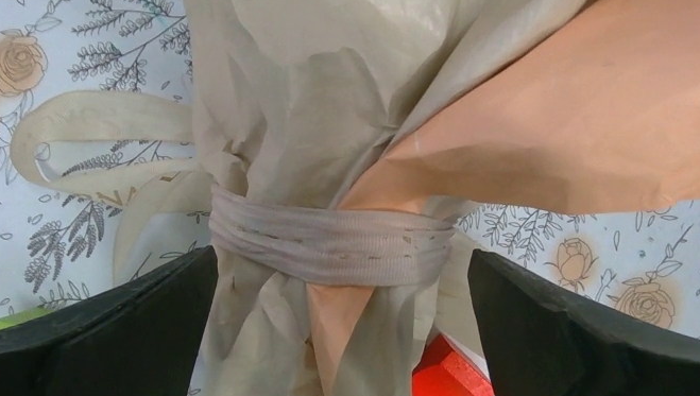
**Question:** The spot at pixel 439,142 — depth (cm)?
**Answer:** The camera is 11.2 cm from the spot at pixel 439,142.

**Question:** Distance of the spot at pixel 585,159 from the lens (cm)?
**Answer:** 10.1 cm or so.

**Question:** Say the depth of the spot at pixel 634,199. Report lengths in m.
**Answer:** 0.103 m from the camera.

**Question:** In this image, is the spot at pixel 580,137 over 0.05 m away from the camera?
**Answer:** yes

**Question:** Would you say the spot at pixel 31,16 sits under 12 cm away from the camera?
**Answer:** no

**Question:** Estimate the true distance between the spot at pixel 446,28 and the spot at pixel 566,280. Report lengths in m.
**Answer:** About 0.140 m apart.

